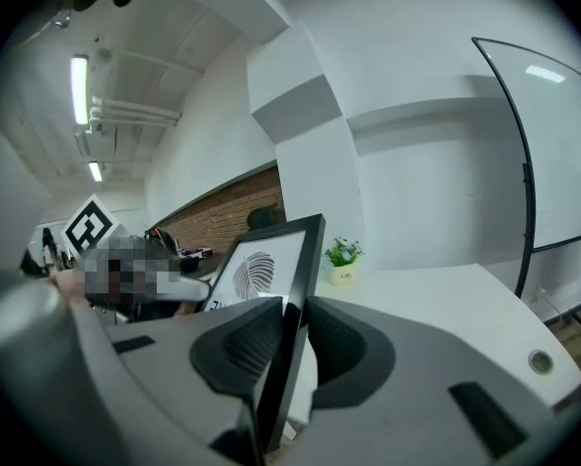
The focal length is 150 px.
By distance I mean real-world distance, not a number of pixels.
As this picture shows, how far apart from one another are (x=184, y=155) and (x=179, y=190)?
48.8 centimetres

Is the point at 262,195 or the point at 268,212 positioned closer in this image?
the point at 268,212

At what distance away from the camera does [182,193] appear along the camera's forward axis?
1702mm

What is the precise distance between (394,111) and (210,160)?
57.62 inches

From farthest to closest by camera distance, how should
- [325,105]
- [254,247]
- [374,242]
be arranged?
[374,242] > [325,105] > [254,247]

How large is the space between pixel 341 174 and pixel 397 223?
1.308 ft

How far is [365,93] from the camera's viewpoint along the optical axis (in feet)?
1.595

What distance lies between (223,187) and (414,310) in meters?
1.530

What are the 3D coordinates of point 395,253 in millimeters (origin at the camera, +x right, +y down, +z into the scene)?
(568, 115, 704)

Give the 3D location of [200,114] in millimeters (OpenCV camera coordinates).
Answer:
(-1024, -1308, 1254)

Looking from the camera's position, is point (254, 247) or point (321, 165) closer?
point (254, 247)

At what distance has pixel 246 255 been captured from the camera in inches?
6.98

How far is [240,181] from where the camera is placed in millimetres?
1265

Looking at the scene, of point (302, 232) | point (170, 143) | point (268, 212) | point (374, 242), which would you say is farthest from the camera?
point (170, 143)

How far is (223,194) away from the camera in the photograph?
1.431 m

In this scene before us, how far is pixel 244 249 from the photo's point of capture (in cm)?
18.7

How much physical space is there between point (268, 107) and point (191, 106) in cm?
173.7

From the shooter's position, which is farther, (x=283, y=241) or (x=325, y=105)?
(x=325, y=105)

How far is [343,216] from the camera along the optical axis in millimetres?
653

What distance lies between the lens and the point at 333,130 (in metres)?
0.590

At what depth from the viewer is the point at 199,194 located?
4.747 feet

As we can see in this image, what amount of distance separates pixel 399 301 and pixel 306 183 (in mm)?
635

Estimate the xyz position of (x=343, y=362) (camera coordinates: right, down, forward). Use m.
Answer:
(0.029, 0.074, 0.066)
